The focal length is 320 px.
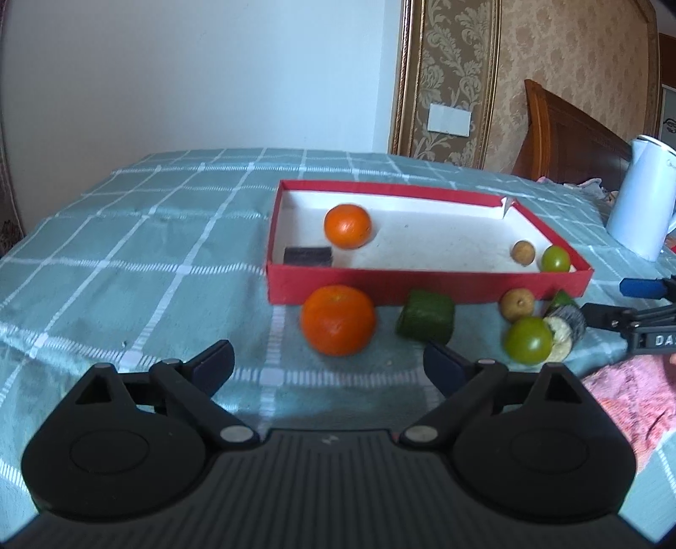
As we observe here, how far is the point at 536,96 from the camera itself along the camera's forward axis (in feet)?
2.918

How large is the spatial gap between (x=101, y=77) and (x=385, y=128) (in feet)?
2.761

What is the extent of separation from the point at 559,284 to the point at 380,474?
0.269 m

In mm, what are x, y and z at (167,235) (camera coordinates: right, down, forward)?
(-164, -32, 290)

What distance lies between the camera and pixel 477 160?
0.981m

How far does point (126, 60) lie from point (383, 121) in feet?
2.514

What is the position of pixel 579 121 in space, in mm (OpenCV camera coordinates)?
(1196, -692, 1016)

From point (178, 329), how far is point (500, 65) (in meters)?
1.255

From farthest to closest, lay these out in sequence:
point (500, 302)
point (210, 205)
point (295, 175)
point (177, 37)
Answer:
1. point (177, 37)
2. point (295, 175)
3. point (210, 205)
4. point (500, 302)

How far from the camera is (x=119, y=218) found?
12.51 inches

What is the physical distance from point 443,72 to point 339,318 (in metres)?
0.929

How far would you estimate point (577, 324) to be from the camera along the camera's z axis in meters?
0.168

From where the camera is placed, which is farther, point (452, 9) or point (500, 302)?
point (452, 9)

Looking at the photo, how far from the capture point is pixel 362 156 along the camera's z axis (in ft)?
2.069

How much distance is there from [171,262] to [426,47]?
0.893m

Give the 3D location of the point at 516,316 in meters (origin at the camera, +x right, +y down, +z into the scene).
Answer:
(0.141, 0.037, 0.204)

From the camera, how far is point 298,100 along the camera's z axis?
79.5 centimetres

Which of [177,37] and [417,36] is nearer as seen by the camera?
[177,37]

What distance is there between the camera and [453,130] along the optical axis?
2.910ft

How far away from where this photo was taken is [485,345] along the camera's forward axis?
0.633 feet

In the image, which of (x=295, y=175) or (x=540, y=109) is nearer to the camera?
(x=295, y=175)

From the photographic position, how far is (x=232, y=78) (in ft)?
2.324

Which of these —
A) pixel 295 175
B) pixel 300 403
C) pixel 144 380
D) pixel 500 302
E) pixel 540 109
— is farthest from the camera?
pixel 540 109
